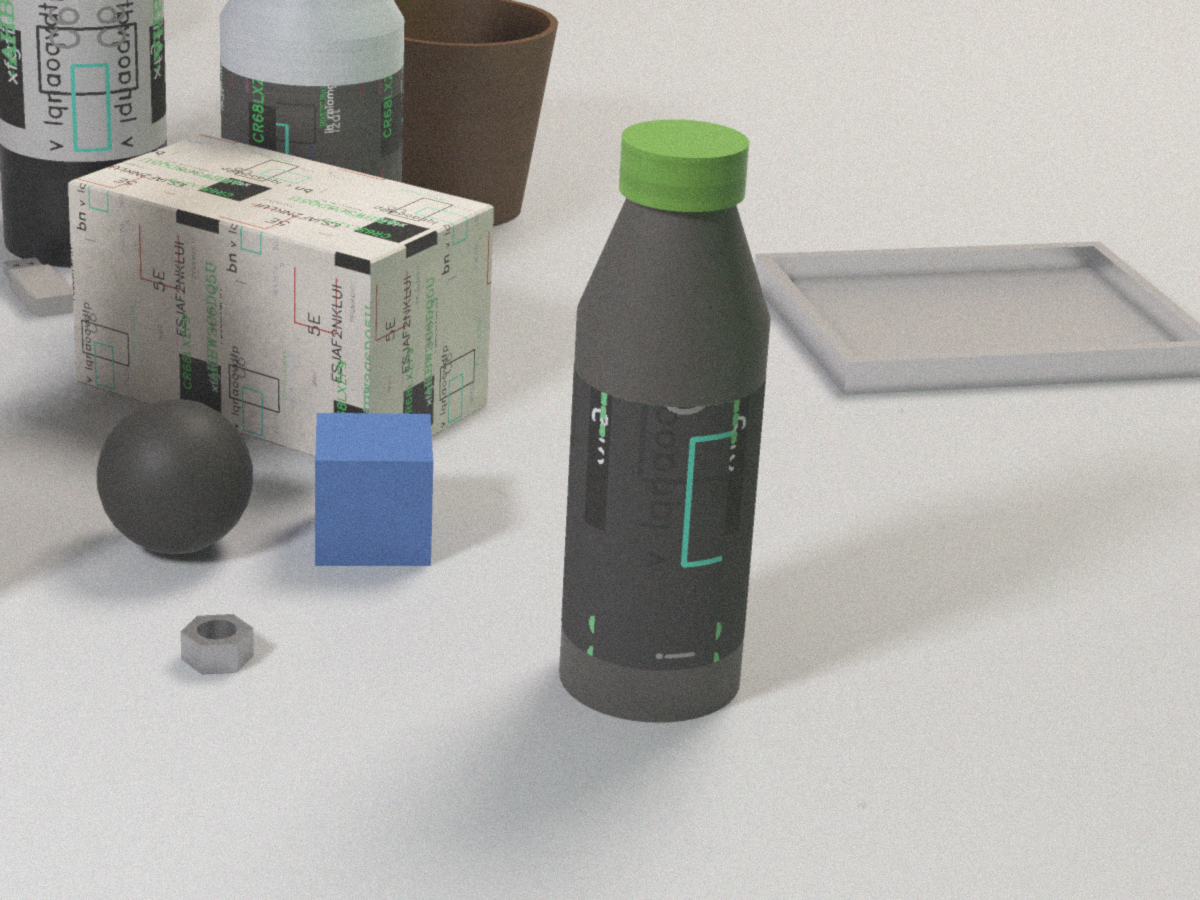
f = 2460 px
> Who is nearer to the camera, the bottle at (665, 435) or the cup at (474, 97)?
The bottle.
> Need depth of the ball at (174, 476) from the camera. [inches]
26.0 inches.
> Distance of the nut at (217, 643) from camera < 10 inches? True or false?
False.
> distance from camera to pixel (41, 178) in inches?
34.3 inches.
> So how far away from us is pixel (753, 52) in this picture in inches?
47.1 inches.
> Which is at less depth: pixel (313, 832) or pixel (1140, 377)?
Pixel (313, 832).
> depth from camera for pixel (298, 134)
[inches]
31.7 inches.
